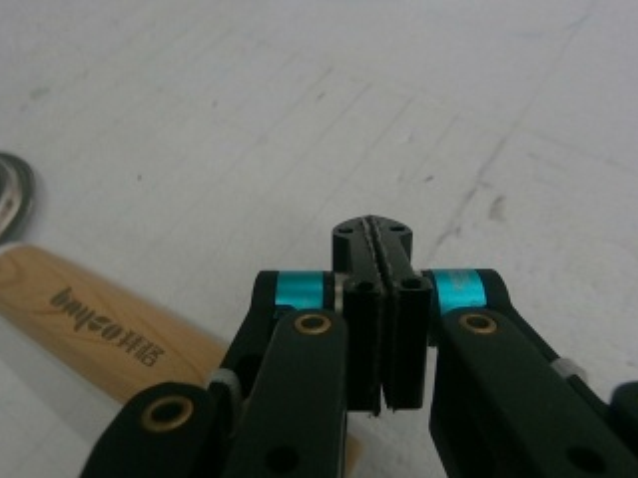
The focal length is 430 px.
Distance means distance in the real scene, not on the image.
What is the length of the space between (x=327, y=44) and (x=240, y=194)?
0.090m

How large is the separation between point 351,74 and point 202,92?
6.5cm

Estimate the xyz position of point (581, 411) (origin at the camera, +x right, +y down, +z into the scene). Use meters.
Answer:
(0.030, 0.020, 0.049)

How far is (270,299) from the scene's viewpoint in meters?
0.080

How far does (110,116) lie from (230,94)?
51mm

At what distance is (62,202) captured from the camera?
0.160 meters

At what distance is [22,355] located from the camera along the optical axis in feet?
0.425

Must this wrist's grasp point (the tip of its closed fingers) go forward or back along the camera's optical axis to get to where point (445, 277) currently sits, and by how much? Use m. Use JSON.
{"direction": "back", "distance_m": 0.031}

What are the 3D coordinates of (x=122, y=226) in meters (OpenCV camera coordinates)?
(-0.069, -0.005, 0.152)

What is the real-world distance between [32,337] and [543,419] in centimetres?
13.2

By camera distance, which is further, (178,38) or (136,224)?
(178,38)

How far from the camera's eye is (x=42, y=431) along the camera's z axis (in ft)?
0.386

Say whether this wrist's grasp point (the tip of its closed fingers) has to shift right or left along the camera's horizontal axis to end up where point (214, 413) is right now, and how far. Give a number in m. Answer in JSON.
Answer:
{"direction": "left", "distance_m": 0.022}

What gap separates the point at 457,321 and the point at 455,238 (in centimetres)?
7.7

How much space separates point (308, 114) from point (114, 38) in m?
0.114

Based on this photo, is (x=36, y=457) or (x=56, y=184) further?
(x=56, y=184)

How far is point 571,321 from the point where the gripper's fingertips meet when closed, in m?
0.065

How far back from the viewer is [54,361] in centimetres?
12.8

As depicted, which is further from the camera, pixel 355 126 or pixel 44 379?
pixel 355 126

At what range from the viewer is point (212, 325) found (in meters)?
0.130

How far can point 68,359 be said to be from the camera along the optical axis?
118 mm

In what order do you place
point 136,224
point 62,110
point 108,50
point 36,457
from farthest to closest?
1. point 108,50
2. point 62,110
3. point 136,224
4. point 36,457

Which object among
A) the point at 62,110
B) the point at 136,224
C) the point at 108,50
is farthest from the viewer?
the point at 108,50

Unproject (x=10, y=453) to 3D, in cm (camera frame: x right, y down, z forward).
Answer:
(-8.2, 5.7, 11.5)

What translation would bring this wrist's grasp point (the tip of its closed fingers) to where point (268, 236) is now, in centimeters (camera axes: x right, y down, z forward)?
(-2.7, -0.7, 3.3)

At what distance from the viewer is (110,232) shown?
0.151m

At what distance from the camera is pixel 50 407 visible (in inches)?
4.76
